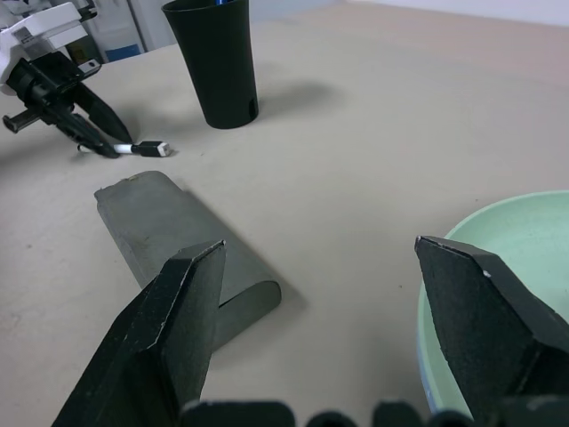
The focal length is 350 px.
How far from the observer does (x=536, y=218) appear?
185 millimetres

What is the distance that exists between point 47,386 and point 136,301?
0.515ft

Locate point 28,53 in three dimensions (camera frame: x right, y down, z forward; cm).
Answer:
(-21.8, -13.8, 29.8)

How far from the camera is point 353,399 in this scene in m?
0.149

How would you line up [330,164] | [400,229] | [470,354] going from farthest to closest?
[330,164]
[400,229]
[470,354]

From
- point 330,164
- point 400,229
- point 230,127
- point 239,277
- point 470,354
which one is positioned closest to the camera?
point 470,354

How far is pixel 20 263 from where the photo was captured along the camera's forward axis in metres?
0.247

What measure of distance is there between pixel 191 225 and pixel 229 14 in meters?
0.185

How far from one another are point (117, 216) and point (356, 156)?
0.619 ft

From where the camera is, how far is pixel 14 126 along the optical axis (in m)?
0.322

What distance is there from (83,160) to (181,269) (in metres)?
0.330

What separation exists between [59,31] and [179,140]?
13.1cm

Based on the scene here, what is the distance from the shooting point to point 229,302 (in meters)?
0.163

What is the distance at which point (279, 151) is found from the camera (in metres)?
0.315

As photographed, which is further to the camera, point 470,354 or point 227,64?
point 227,64

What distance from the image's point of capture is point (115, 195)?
23.8 centimetres

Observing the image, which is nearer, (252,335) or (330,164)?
(252,335)

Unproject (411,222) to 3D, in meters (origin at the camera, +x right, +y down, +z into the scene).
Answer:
(0.085, 0.006, 0.227)

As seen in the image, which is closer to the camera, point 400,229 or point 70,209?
point 400,229

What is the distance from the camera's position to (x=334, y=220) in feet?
0.779

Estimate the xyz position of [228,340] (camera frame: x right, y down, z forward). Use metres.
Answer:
(-0.026, 0.065, 0.179)

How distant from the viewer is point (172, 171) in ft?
1.020

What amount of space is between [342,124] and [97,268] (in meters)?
0.246
